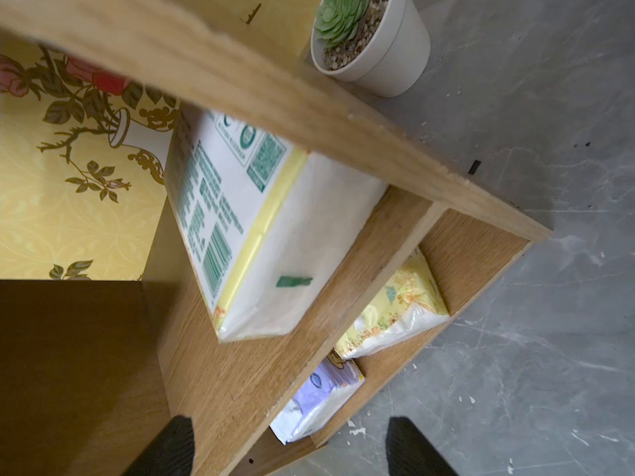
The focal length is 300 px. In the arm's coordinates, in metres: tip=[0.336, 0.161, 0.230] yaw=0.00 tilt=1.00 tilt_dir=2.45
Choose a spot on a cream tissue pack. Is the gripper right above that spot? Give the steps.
Cream tissue pack: at (271, 206)
Where the gripper would land: (507, 351)
Offset right in the image: about -0.010 m
Offset up in the image: about 0.070 m
Image right, in the arm's axes = (cos(yaw), sin(yaw)) = (cos(0.00), sin(0.00)) = (1.000, 0.000)
Image up, in the arm's axes = (-sin(yaw), cos(yaw)) = (0.000, 1.000)
Move = offset right * image right + offset up * image up = -0.010 * (1.000, 0.000) + 0.070 * (0.000, 1.000) = (-0.010, 0.070) m
New position = tip + move = (0.336, 0.161) + (-0.010, 0.070) = (0.326, 0.231) m
Length of the move = sqrt((-0.010)^2 + 0.070^2) = 0.071 m
Lined up (within 0.02 m)? 0.071 >= 0.02, so no
